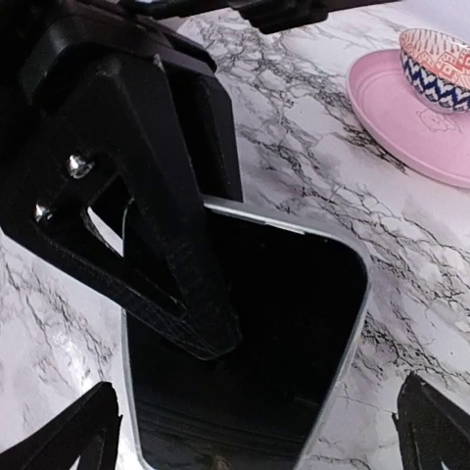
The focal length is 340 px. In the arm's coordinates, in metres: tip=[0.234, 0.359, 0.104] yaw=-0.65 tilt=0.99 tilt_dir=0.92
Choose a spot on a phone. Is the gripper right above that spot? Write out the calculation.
Phone: at (283, 324)
Where the gripper would land: (258, 404)
Gap right in the image ≈ 0.006 m
Gap up in the image ≈ 0.021 m
Image right, in the arm's axes = (cos(yaw), sin(yaw)) = (cos(-0.65), sin(-0.65)) = (0.796, -0.605)
Image up, in the arm's axes = (-sin(yaw), cos(yaw)) = (0.605, 0.796)
Move = gap right × image right + gap up × image up = 0.006 × (0.796, -0.605) + 0.021 × (0.605, 0.796) = (0.017, 0.013) m
Goal = tip + move = (0.234, 0.359) + (0.017, 0.013) = (0.251, 0.372) m
Length of the move = √(0.017² + 0.013²) = 0.021 m
Lined up (within 0.02 m)? 0.021 ≥ 0.02, so no
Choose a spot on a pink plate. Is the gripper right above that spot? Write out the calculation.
Pink plate: at (459, 158)
Where the gripper would land: (258, 404)
Gap right in the image ≈ 0.187 m
Gap up in the image ≈ 0.190 m
Image right, in the arm's axes = (cos(yaw), sin(yaw)) = (cos(-0.65), sin(-0.65)) = (0.796, -0.605)
Image up, in the arm's axes = (-sin(yaw), cos(yaw)) = (0.605, 0.796)
Move = gap right × image right + gap up × image up = 0.187 × (0.796, -0.605) + 0.190 × (0.605, 0.796) = (0.264, 0.038) m
Goal = tip + move = (0.234, 0.359) + (0.264, 0.038) = (0.498, 0.397) m
Length of the move = √(0.264² + 0.038²) = 0.267 m
Lined up (within 0.02 m)? 0.267 ≥ 0.02, so no
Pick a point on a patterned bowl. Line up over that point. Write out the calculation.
Patterned bowl: at (449, 69)
Where the gripper would land: (258, 404)
Gap right in the image ≈ 0.220 m
Gap up in the image ≈ 0.310 m
Image right, in the arm's axes = (cos(yaw), sin(yaw)) = (cos(-0.65), sin(-0.65)) = (0.796, -0.605)
Image up, in the arm's axes = (-sin(yaw), cos(yaw)) = (0.605, 0.796)
Move = gap right × image right + gap up × image up = 0.220 × (0.796, -0.605) + 0.310 × (0.605, 0.796) = (0.363, 0.114) m
Goal = tip + move = (0.234, 0.359) + (0.363, 0.114) = (0.597, 0.473) m
Length of the move = √(0.363² + 0.114²) = 0.380 m
Lined up already (within 0.02 m)? 0.380 ≥ 0.02, so no
